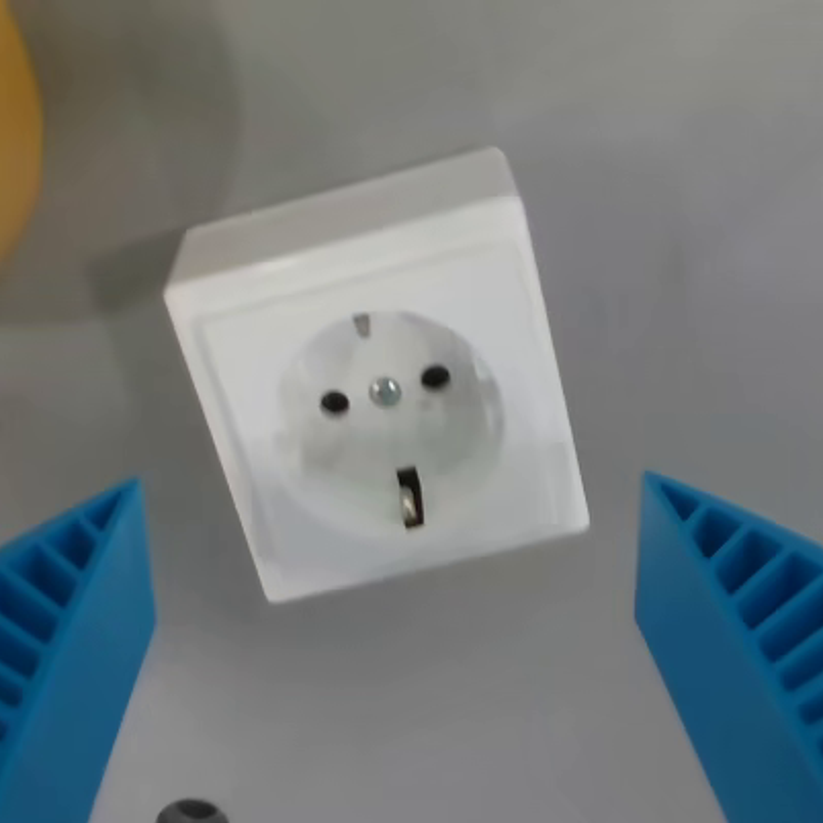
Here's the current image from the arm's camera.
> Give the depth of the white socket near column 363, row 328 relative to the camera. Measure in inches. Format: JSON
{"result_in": 8.2}
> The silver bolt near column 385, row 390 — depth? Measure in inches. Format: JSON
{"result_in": 8.8}
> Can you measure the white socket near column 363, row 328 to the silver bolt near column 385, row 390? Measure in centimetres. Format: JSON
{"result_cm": 1.9}
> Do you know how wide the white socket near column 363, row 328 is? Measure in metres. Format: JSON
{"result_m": 0.059}
